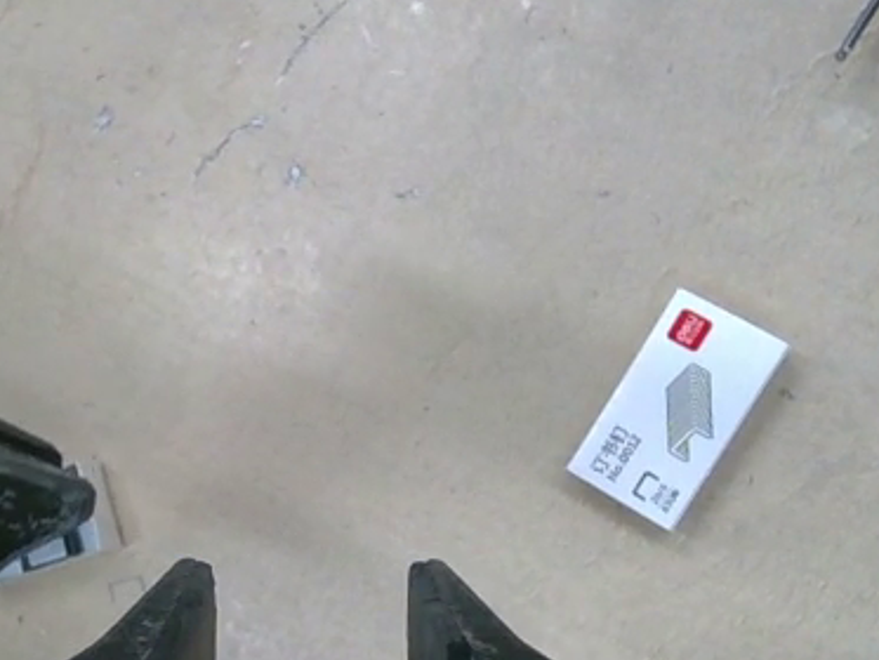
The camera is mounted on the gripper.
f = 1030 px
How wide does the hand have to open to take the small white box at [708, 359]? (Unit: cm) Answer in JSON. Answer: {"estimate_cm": 3.0}
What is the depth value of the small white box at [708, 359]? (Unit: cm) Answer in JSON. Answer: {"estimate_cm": 25.3}
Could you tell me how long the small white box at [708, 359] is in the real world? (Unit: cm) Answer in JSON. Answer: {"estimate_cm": 5.3}
